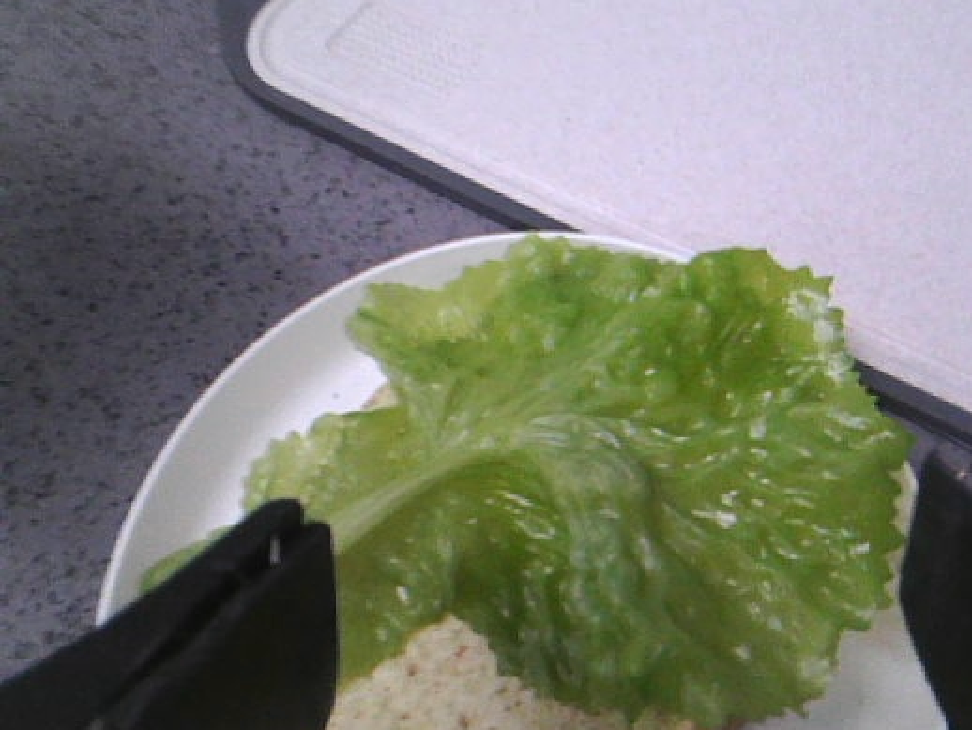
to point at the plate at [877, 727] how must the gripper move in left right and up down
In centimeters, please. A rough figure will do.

5 right, 8 down

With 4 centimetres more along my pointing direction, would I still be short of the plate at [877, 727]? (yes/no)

Yes

